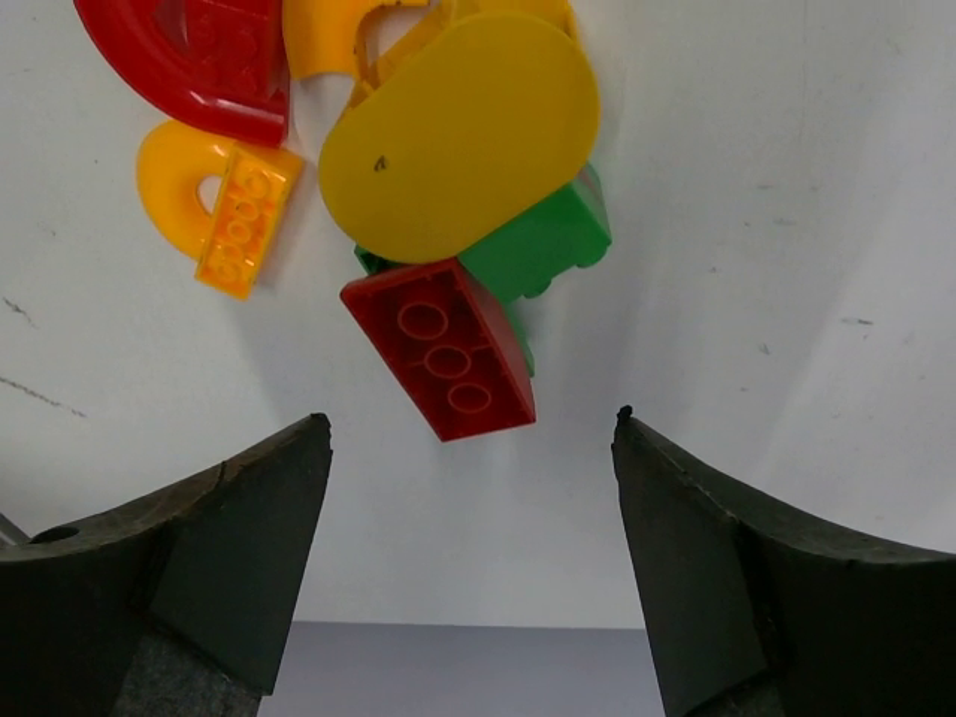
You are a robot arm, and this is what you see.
(1) Relative to the red brick at (441, 366), which way is the orange arch at (224, 194) in the photo: right or left?
Solution: Left.
(2) Which way does the red brick at (441, 366) have to go in the picture to reach the orange arch at (224, 194)? Up or down?
Solution: Up.
(3) If the gripper moves 2.8 centimeters straight forward, do its fingertips overshoot the position level with the orange arch at (224, 194)? Reply YES or NO.
Solution: NO.
